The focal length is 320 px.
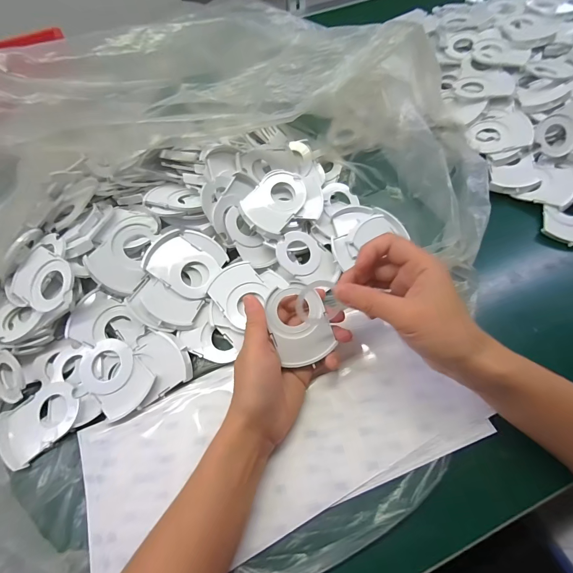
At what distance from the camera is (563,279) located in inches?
14.07

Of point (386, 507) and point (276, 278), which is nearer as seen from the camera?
point (386, 507)

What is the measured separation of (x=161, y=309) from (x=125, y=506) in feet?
0.570

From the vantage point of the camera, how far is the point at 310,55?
0.359 meters

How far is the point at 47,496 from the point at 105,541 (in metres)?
0.071

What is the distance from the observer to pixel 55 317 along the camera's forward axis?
0.324 meters

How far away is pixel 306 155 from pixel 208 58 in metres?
0.194

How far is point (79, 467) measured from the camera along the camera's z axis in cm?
29.9

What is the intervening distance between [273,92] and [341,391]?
1.071 feet

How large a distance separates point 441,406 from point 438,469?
0.052m

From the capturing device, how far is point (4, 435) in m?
0.313

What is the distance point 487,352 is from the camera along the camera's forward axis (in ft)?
0.743

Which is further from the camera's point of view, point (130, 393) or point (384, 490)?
point (130, 393)

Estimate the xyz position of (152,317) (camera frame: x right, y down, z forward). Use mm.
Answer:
(-138, 31, 329)

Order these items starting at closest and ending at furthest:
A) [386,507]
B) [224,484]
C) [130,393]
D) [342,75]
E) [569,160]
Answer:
[224,484] → [386,507] → [130,393] → [342,75] → [569,160]

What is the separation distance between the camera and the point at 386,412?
29.4 centimetres

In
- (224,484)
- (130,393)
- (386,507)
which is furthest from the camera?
(130,393)

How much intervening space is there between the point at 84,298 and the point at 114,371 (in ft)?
0.281

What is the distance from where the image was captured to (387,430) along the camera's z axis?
28.8 cm

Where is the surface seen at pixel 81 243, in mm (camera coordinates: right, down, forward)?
(-211, -45, 329)

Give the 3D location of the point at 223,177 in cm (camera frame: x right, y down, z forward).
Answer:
(-7.3, -12.8, 36.8)

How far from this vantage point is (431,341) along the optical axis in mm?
232

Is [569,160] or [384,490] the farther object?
[569,160]
